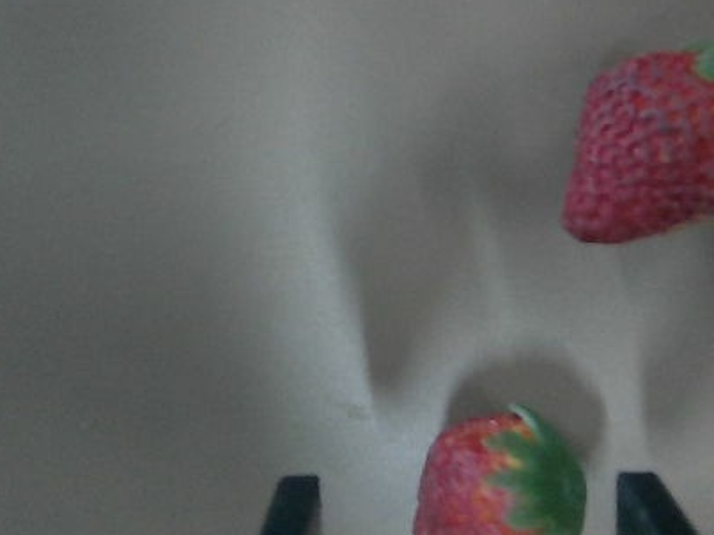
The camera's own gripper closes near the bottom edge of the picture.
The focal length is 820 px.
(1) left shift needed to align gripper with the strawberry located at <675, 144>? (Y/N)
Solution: N
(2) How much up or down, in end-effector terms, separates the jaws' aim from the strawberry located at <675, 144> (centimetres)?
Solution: 7.3cm up
